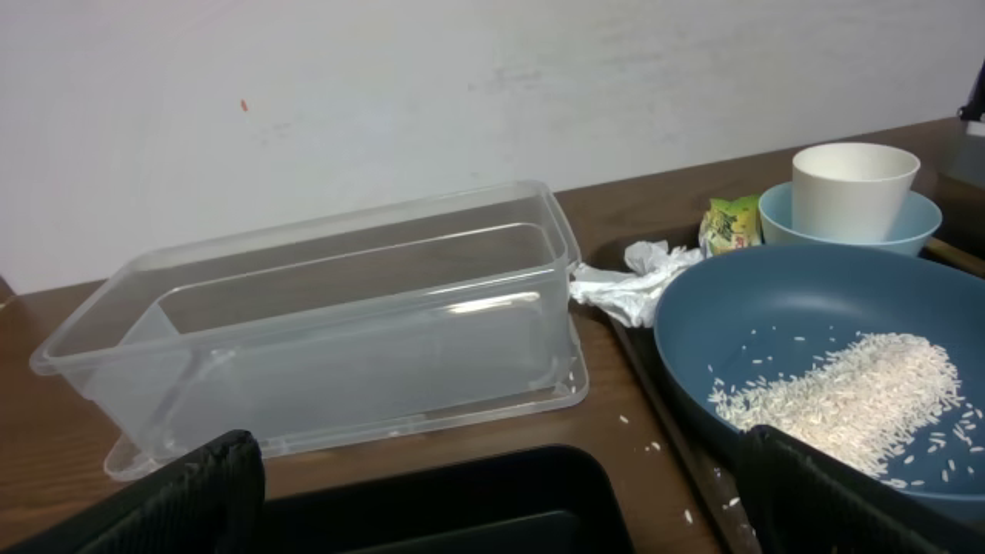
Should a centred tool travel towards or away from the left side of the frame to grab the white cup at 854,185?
away from
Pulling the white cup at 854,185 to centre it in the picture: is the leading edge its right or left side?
left
